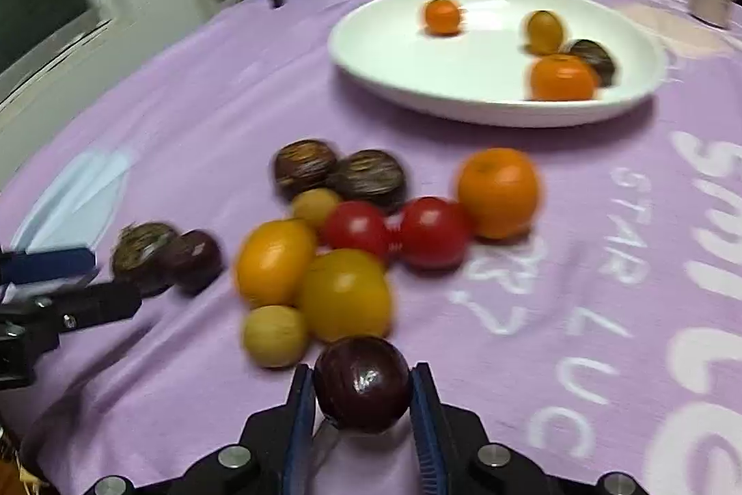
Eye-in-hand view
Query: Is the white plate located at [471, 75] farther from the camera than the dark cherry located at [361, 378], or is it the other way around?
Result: The white plate is farther.
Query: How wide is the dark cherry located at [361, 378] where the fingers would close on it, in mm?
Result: About 26 millimetres across.
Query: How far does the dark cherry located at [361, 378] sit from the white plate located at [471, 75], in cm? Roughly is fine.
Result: About 25 centimetres apart.
